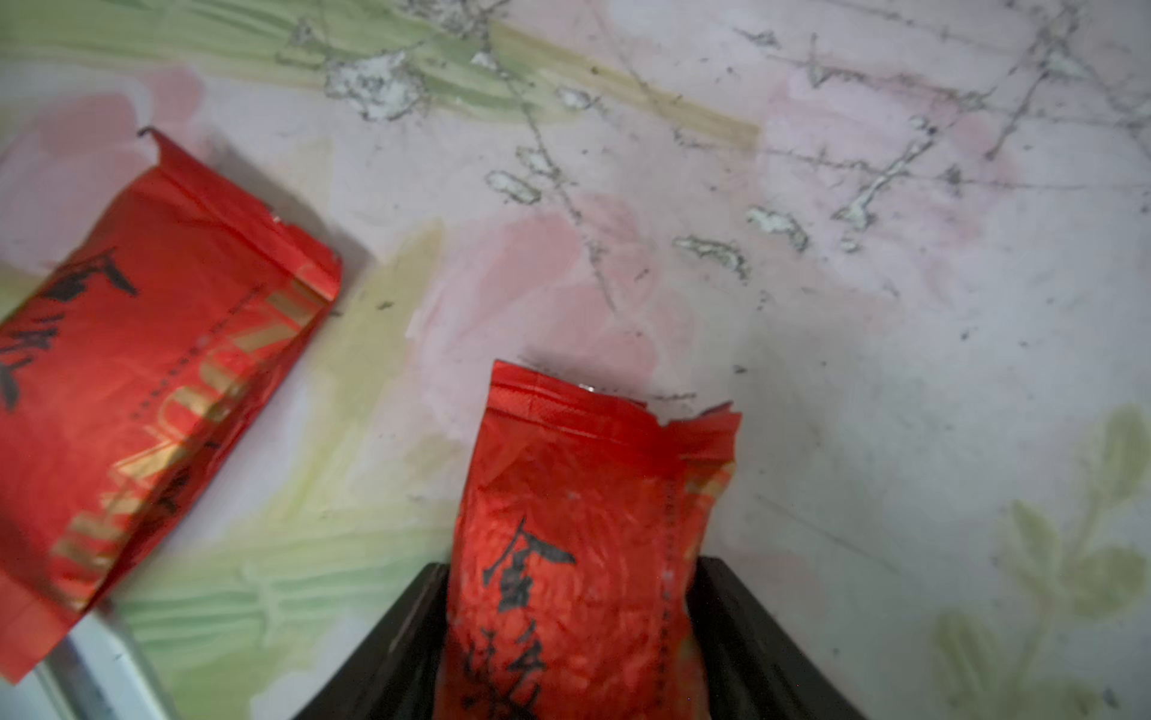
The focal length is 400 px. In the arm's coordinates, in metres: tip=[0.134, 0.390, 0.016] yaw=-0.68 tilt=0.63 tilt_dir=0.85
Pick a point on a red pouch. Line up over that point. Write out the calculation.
Red pouch: at (593, 488)
Spot straight below the gripper: (572, 581)
Error right in the picture ≈ 0.004 m
Error up in the picture ≈ 0.022 m
Picture right, in the arm's axes = (cos(yaw), sin(yaw)) = (cos(-0.68), sin(-0.68)) = (0.778, -0.629)
Picture up, in the arm's axes = (-sin(yaw), cos(yaw)) = (0.629, 0.778)
Move = error right * picture right + error up * picture up = 0.004 * (0.778, -0.629) + 0.022 * (0.629, 0.778) = (0.017, 0.015) m
Target = tip + move = (0.134, 0.390) + (0.017, 0.015) = (0.151, 0.405) m
Distance to move = sqrt(0.017^2 + 0.015^2) = 0.023 m
Lined up before moving (within 0.02 m)? 0.023 >= 0.02, so no
